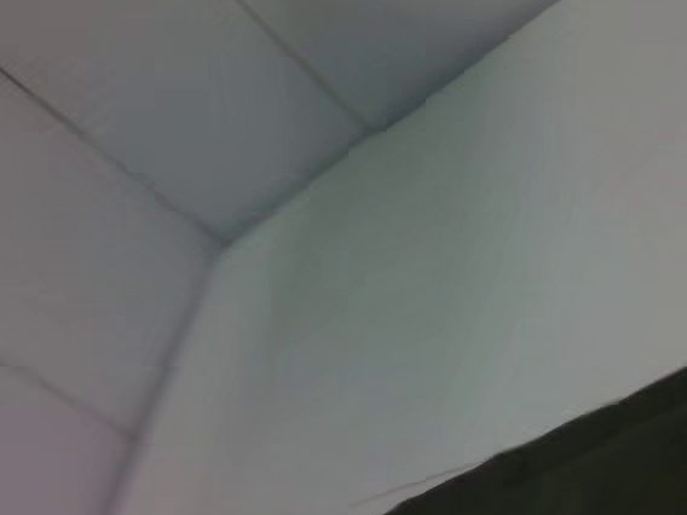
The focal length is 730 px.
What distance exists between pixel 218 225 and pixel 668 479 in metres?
0.96

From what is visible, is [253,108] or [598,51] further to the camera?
[253,108]

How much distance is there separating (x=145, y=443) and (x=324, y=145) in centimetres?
47.4

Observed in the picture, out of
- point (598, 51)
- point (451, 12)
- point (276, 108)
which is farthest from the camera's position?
point (276, 108)

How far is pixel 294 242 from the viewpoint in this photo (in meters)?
0.99

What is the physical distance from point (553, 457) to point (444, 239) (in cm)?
29.4

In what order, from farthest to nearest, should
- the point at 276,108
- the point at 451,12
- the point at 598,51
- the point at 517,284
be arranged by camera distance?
the point at 276,108 > the point at 451,12 > the point at 598,51 > the point at 517,284

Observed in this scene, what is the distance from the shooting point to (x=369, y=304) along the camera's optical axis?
2.346ft

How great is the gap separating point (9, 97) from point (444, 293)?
2.516 ft

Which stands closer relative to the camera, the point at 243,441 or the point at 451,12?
the point at 243,441

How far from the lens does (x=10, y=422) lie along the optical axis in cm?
89.4

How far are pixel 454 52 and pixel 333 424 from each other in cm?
52.1

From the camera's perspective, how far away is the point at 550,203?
589 millimetres

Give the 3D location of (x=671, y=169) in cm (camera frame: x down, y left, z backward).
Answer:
(-6.0, -22.6, -50.7)

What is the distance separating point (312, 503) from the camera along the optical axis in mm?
579

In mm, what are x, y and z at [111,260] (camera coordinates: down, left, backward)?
(5, 340, -1087)

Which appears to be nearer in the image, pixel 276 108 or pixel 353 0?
pixel 353 0

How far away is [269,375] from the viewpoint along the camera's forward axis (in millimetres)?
790

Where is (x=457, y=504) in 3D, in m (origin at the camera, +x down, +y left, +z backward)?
(0.155, -0.071, -0.456)

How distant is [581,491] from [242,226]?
886mm

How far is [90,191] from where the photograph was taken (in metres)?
1.11

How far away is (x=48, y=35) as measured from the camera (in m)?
1.02

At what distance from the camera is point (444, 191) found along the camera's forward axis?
29.46 inches
